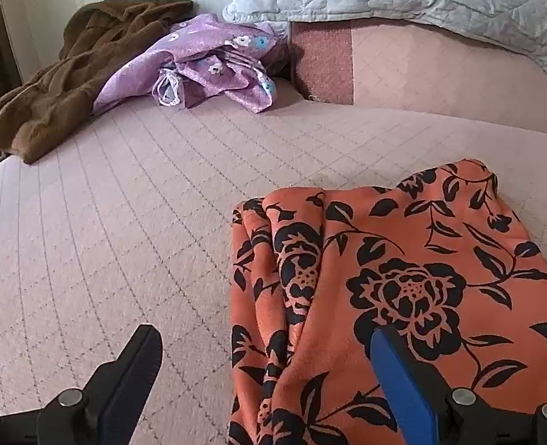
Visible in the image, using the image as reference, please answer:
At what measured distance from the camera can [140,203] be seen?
1.094 feet

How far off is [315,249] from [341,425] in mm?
99

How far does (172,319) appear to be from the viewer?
228 millimetres

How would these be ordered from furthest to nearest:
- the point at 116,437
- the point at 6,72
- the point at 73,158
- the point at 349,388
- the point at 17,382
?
the point at 6,72, the point at 73,158, the point at 17,382, the point at 349,388, the point at 116,437

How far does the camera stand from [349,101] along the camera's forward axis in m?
0.55

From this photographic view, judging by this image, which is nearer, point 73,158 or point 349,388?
point 349,388

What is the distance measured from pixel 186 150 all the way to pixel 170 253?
0.17 m

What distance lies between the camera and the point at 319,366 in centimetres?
15.1

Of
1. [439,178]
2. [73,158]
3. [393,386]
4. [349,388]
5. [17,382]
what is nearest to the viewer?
[393,386]

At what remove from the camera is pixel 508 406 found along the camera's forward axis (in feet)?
0.40

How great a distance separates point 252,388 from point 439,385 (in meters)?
0.11

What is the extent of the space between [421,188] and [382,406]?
177 mm

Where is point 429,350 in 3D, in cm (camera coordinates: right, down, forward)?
(8.7, 6.9, 16.3)

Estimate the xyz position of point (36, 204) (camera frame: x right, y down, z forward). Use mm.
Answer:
(-293, -26, 348)

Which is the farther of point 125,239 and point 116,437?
point 125,239

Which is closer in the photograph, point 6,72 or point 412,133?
point 412,133

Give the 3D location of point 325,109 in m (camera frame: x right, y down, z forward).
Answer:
(0.081, -0.176, 0.505)

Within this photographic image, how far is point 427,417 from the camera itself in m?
0.07

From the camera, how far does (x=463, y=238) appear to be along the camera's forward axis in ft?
0.75

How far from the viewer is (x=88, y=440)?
0.06m

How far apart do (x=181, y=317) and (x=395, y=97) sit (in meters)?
0.50

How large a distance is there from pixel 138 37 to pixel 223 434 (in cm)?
63.2

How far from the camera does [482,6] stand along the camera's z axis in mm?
378
